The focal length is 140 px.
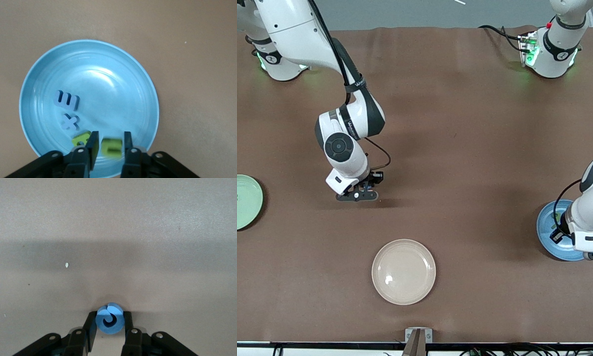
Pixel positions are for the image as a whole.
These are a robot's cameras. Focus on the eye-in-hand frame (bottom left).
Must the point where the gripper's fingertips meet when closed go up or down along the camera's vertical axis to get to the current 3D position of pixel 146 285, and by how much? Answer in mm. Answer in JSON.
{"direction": "up", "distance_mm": 41}

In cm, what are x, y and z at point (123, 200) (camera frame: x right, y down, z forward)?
(0.4, -6.4, 13.5)

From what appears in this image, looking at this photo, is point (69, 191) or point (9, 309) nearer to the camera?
point (69, 191)

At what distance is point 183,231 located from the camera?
13.9cm

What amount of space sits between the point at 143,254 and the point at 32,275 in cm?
11.8

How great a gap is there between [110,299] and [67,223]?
89 mm

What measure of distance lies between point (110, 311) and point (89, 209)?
103 millimetres

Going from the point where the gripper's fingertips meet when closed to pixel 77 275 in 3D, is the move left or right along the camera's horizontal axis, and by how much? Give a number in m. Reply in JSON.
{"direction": "left", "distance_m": 0.033}

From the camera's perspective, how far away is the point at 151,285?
0.493 feet

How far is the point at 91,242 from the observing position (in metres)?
0.143

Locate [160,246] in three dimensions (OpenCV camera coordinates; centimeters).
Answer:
(4.0, -2.1, 14.2)

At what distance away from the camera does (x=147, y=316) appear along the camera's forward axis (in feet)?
0.515

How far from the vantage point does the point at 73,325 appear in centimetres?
16.2

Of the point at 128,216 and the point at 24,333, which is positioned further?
the point at 24,333

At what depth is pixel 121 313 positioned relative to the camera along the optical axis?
0.149 metres

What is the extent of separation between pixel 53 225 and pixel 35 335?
0.421ft

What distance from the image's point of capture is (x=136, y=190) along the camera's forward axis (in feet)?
0.435

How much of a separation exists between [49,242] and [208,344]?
0.207 m

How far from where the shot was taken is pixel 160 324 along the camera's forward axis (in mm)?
159

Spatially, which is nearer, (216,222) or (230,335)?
(216,222)

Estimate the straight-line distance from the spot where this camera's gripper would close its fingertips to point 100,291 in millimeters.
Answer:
37

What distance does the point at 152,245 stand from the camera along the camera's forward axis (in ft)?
0.467

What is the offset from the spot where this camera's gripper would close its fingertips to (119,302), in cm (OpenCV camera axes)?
(1.1, -2.2, -0.9)

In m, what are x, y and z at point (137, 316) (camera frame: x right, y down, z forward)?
(0.020, 0.053, 0.157)

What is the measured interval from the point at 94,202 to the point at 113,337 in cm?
14.6
